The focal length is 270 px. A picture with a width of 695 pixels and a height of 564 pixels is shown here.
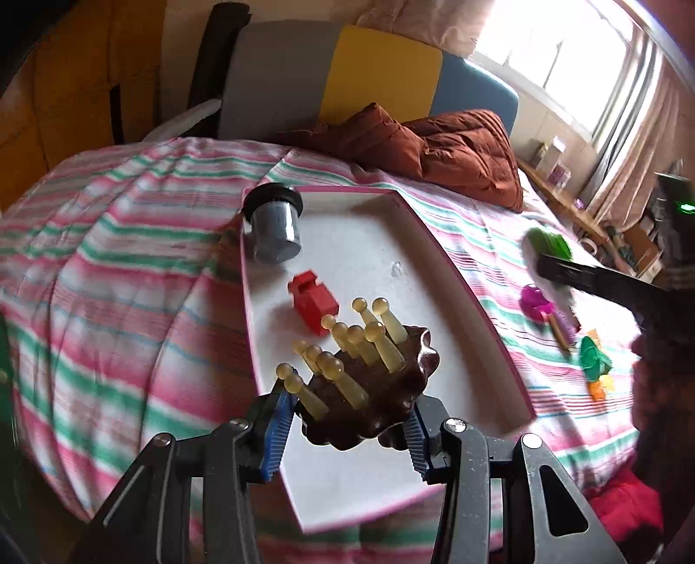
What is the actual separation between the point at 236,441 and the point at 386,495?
123 millimetres

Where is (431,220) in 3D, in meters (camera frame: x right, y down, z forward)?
(0.122, -0.117, 0.352)

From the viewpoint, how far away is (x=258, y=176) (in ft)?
1.054

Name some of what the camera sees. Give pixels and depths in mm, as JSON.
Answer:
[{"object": "black lid", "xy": [269, 194], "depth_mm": 214}, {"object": "red brick", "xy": [314, 302], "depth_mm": 182}, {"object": "pink-rimmed white tray", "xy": [439, 247], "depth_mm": 256}]

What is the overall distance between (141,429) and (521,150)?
1.693 m

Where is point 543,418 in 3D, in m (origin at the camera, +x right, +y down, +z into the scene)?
(0.197, 0.115, 0.192)

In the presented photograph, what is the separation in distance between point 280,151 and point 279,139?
81mm

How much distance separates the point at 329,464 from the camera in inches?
5.67

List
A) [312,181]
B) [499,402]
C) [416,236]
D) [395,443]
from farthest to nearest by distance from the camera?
1. [312,181]
2. [416,236]
3. [499,402]
4. [395,443]

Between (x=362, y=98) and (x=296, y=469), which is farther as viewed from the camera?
(x=362, y=98)

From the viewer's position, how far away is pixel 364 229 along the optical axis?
291mm

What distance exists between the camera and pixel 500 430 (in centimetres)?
17.4

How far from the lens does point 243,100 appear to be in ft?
2.313

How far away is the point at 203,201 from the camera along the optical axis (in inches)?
10.86

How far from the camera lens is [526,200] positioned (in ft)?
1.834

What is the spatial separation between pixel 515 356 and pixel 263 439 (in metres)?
0.253

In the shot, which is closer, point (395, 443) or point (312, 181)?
point (395, 443)

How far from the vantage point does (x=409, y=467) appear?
0.495 feet
